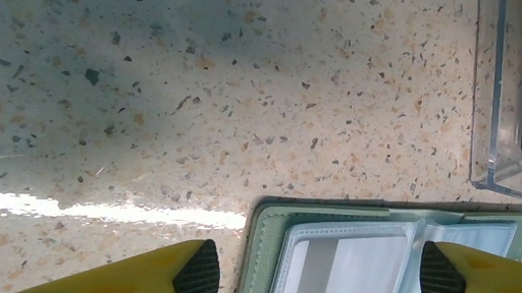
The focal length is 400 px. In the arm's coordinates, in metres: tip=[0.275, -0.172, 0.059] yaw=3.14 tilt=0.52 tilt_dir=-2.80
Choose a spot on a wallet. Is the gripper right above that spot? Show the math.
Wallet: pixel (255, 279)
Spot straight below the gripper: (250, 177)
Error right in the image ~ -0.001 m
Error up in the image ~ -0.040 m
Image right, in the arm's axes = (cos(yaw), sin(yaw)) = (cos(3.14), sin(3.14)) = (-1.000, 0.002)
Image up, in the arm's axes = (-sin(yaw), cos(yaw)) = (-0.002, -1.000)
Move = error right * image right + error up * image up = -0.001 * (-1.000, 0.002) + (-0.040) * (-0.002, -1.000) = (0.001, 0.040) m
Goal = tip + move = (0.275, -0.172) + (0.001, 0.040) = (0.276, -0.132) m
Length of the move = sqrt(0.001**2 + 0.040**2) = 0.040 m
Lined up (within 0.02 m)? 0.040 >= 0.02, so no
